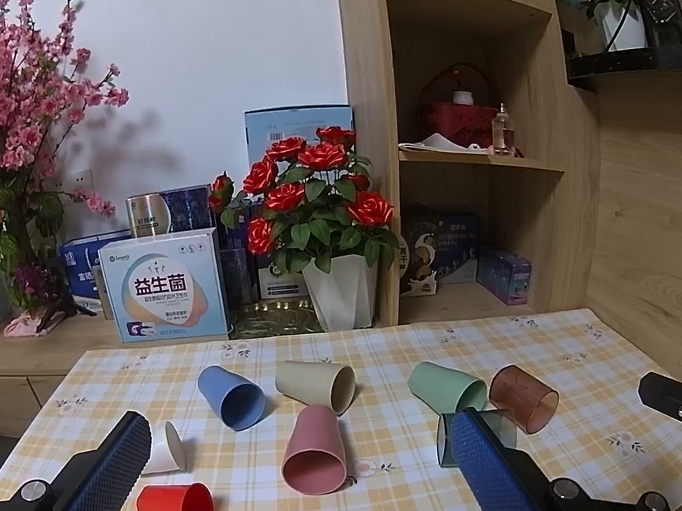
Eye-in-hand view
Work out whether the beige cup @ (308, 382) or the pink cup @ (316, 461) is the more distant one. -> The beige cup.
What is the Euclidean distance between the blue cup @ (228, 390) and the green cup @ (446, 390)? Measure in inches. Say it as you would aloud. -> Twelve inches.
Nearer to camera: the red cup @ (181, 510), or the green cup @ (446, 390)? -> The red cup.
